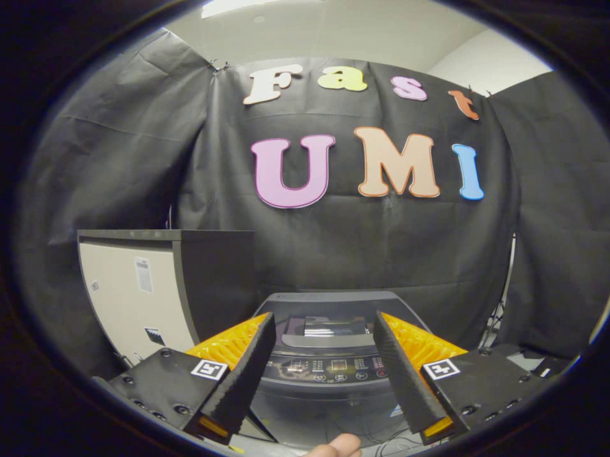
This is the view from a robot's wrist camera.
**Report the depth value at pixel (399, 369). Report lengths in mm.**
The depth is 72 mm.

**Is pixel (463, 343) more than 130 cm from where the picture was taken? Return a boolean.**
false

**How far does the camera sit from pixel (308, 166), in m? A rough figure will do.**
About 0.66 m from the camera.

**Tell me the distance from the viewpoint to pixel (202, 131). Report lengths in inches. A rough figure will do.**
Estimated at 29 in.

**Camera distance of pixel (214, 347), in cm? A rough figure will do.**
Roughly 9 cm.

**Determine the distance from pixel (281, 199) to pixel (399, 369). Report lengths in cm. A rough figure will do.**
64 cm

